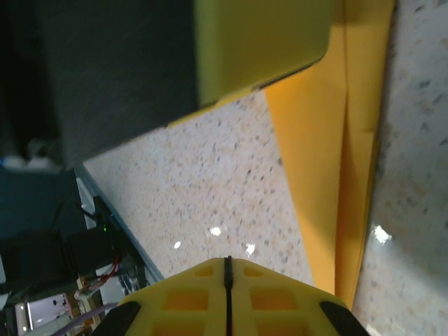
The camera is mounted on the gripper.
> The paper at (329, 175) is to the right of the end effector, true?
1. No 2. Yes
2.
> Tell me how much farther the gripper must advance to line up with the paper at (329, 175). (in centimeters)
2.2 centimeters
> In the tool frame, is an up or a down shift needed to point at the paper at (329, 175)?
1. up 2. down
1.
